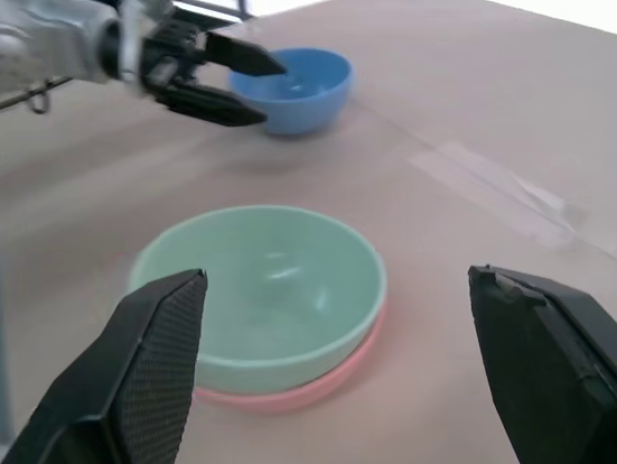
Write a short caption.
Robot grippers and colourful bowls on a table
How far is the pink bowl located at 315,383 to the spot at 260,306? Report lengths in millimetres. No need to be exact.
Best guess: 97 mm.
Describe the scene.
A pale green bowl sits in a pink one on a light-coloured table, between two dark gripper fingers. Farther back, another robot gripper reaches towards a blue bowl. A strip of clear tape is stuck to the table on the right.
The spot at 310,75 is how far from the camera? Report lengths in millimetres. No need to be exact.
The camera is 500 mm from the spot at 310,75.
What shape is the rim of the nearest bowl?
Round
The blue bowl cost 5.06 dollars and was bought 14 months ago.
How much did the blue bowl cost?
The blue bowl cost 5.06 dollars.
